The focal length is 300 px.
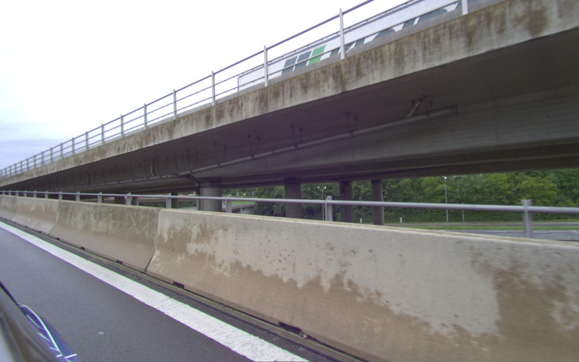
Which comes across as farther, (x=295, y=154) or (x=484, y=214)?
(x=484, y=214)

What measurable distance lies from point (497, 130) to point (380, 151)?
9.98 feet

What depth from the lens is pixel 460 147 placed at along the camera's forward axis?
26.5 ft

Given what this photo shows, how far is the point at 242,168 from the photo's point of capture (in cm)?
1360

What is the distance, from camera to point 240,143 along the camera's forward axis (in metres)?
12.1

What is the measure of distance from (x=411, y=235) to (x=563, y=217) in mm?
41034

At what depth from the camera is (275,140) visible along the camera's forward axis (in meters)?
11.5

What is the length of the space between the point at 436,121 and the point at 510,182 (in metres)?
85.0

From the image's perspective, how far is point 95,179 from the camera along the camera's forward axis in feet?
79.7

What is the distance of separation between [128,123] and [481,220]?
80654 mm

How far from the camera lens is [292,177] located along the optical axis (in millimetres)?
21294

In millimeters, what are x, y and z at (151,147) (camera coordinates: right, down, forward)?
(-5116, -1232, 11559)

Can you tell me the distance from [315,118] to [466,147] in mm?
4096

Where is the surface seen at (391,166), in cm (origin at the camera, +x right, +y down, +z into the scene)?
(590, -70, 1659)

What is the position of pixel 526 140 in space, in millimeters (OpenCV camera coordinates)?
(5766, -916, 7194)

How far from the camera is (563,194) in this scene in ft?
222

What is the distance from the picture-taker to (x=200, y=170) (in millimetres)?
12962

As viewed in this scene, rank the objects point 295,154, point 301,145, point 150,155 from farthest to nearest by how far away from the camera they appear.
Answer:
point 150,155 → point 295,154 → point 301,145

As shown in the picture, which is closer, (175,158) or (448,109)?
(448,109)

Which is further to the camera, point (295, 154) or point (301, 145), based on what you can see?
point (295, 154)

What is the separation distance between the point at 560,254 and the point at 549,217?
47836mm

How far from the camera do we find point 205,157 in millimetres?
14911

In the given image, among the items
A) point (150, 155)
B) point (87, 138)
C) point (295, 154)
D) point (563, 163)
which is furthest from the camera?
point (563, 163)
